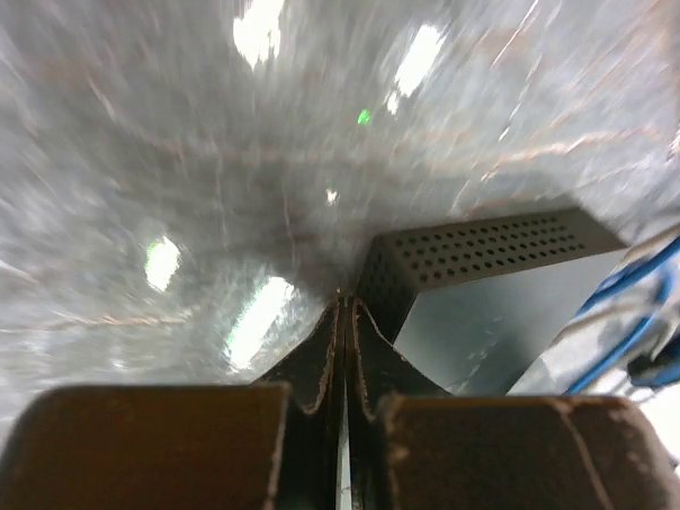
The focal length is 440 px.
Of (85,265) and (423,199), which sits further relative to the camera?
(423,199)

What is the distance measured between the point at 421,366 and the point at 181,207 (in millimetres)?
92

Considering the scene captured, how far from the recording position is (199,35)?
79 mm

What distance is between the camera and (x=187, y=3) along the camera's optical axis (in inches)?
2.96

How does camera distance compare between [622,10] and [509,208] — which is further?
[509,208]

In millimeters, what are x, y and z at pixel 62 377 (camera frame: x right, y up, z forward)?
(-79, -35, 126)

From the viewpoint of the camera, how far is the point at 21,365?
11.7 centimetres

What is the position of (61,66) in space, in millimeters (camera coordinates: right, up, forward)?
(-47, 32, 74)

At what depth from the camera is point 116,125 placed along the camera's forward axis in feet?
0.277

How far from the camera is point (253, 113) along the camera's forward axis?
3.70 inches

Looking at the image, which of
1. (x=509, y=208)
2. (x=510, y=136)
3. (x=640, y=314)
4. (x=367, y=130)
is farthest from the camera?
(x=640, y=314)

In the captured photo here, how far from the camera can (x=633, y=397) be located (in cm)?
63.5

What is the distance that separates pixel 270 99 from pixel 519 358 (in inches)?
5.82

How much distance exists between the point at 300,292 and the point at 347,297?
0.019m

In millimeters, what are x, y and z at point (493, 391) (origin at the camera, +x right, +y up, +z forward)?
(68, -61, 194)

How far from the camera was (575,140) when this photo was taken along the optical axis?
14.6 centimetres

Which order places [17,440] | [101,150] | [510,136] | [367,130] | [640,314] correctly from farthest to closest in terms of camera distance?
1. [640,314]
2. [510,136]
3. [367,130]
4. [101,150]
5. [17,440]

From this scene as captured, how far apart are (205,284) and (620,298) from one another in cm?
28.0

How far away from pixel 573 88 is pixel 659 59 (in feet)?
0.109

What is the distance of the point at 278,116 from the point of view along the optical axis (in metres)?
0.097

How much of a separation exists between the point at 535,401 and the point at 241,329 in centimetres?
12.1

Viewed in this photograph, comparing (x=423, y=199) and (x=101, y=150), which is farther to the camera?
(x=423, y=199)

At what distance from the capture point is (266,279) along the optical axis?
132 millimetres
